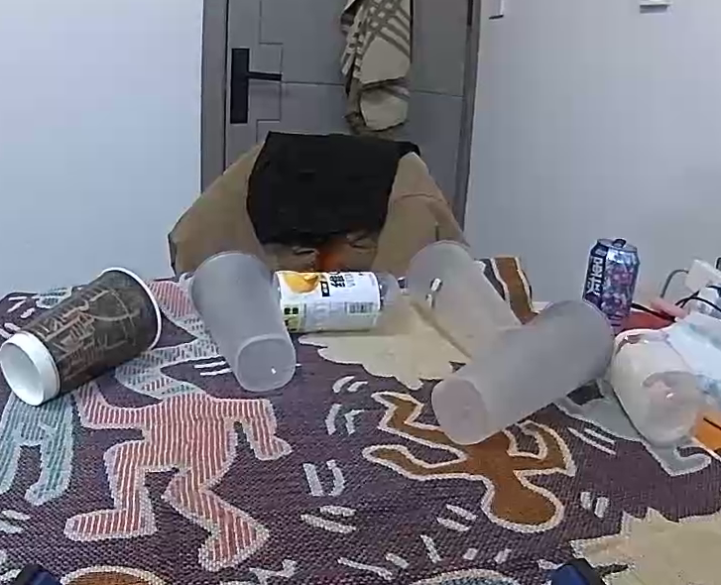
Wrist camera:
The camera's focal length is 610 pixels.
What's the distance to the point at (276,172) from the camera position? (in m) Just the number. 1.208
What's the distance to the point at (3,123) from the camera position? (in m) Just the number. 1.570
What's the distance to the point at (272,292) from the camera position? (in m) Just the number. 0.592
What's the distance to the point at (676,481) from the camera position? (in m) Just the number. 0.423
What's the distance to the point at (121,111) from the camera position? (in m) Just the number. 1.696
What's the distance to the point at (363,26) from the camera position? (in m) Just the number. 1.735
